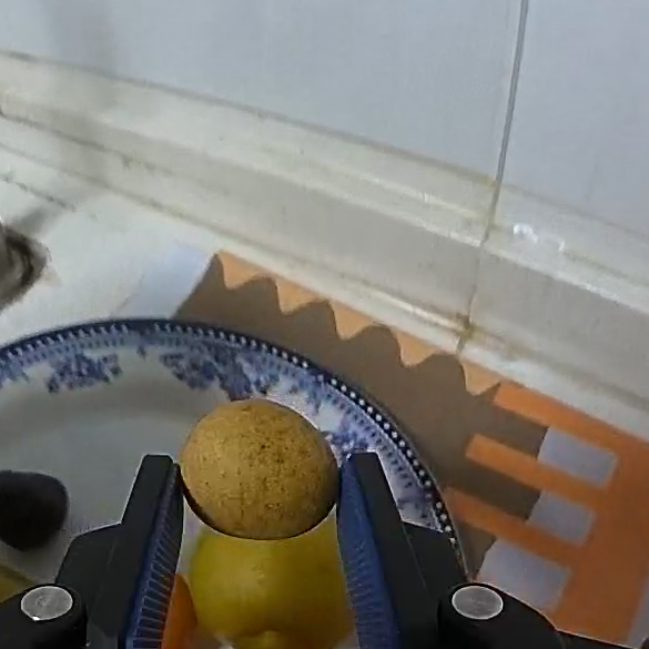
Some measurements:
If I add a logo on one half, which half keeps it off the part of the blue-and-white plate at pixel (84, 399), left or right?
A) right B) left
A
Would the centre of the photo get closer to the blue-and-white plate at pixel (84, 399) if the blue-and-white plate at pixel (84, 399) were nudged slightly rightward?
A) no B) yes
B
